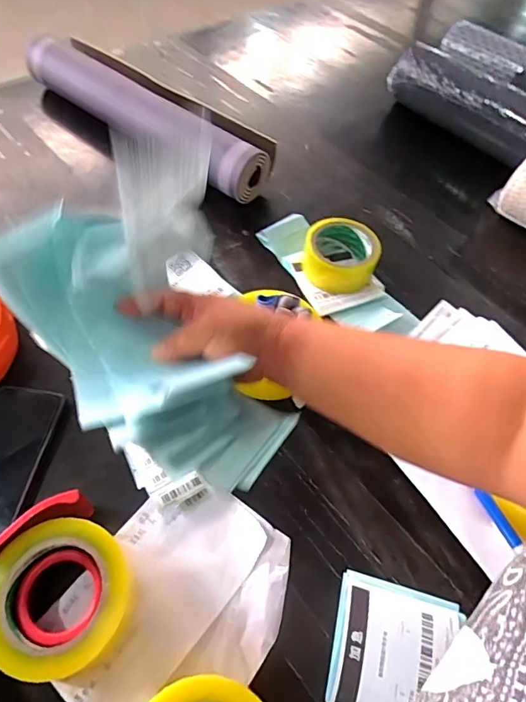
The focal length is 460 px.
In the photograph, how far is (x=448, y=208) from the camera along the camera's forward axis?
756mm

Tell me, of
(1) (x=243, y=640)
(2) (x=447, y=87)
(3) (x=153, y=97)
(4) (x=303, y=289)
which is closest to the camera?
(1) (x=243, y=640)

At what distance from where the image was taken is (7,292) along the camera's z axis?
1.219 ft

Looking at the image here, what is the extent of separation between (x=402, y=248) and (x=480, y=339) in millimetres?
175

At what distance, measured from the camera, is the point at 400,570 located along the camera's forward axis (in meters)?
0.434

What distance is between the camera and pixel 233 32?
0.999 m

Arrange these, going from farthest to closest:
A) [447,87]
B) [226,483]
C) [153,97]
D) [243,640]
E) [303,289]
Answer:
[447,87] → [153,97] → [303,289] → [243,640] → [226,483]

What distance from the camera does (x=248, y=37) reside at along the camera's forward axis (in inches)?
41.00

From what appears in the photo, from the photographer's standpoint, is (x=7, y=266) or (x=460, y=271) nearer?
(x=7, y=266)

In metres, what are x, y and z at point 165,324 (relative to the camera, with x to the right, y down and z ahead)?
(-0.086, -0.023, 0.406)

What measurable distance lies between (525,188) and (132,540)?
2.253 feet

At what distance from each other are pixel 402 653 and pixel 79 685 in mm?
267

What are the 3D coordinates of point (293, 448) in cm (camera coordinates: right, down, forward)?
(3.3, 10.5, 49.5)

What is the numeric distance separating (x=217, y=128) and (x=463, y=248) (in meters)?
0.399

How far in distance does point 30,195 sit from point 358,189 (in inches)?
19.94

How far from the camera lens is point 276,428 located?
0.383 metres

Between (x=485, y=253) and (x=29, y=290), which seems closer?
(x=29, y=290)

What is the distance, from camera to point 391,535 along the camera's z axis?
17.79 inches

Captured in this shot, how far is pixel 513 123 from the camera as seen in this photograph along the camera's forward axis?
0.754 m

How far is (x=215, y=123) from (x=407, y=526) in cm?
59.9

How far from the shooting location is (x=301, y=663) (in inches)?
15.47

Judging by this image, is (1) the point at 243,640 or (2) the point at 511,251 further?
(2) the point at 511,251

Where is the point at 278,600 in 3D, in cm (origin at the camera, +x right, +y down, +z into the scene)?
(1.3, 22.2, 40.9)
